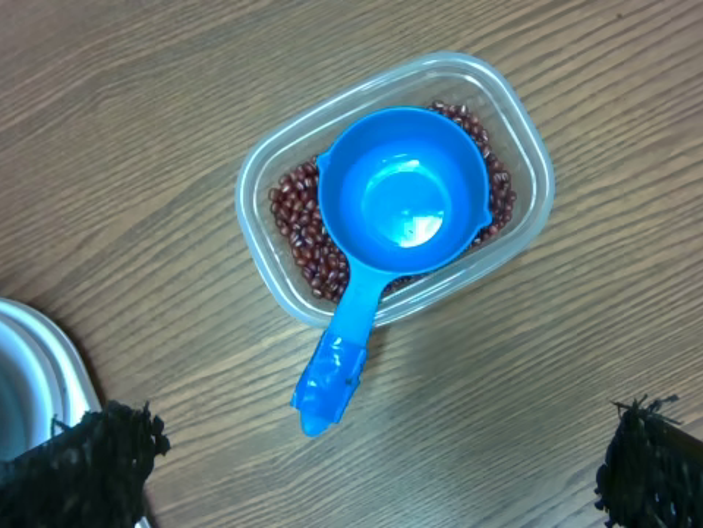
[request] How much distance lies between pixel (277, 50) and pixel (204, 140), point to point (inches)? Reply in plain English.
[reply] My estimate is 3.1 in.
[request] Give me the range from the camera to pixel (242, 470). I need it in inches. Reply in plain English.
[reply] Around 12.5 in.
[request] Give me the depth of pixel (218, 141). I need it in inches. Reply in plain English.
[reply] About 13.0 in.
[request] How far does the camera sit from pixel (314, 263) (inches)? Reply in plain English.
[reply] Somewhere near 10.9 in.
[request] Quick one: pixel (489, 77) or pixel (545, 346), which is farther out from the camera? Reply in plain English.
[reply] Pixel (545, 346) is farther.
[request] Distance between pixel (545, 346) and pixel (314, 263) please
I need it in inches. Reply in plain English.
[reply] 6.2 in or so.
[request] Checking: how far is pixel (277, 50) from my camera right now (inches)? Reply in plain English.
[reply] I'd estimate 13.0 in.
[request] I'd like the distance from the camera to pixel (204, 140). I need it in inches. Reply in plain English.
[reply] Roughly 13.1 in.
